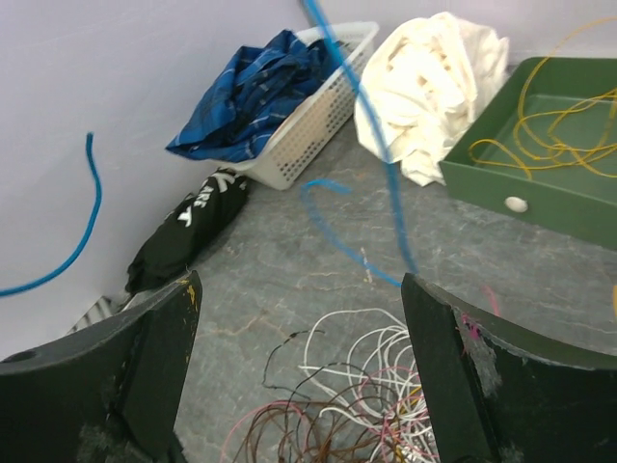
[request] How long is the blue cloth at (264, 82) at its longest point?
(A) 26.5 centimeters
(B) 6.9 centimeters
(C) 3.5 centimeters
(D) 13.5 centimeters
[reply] (A) 26.5 centimeters
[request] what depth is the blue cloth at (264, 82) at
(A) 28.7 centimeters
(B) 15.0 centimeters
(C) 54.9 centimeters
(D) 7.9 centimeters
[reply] (C) 54.9 centimeters
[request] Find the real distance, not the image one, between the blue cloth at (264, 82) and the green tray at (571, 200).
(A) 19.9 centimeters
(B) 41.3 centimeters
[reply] (B) 41.3 centimeters
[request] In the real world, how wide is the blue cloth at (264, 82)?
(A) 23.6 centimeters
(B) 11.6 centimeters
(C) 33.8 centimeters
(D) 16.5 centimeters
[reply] (B) 11.6 centimeters
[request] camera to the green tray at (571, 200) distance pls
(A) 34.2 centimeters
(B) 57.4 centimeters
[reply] (A) 34.2 centimeters
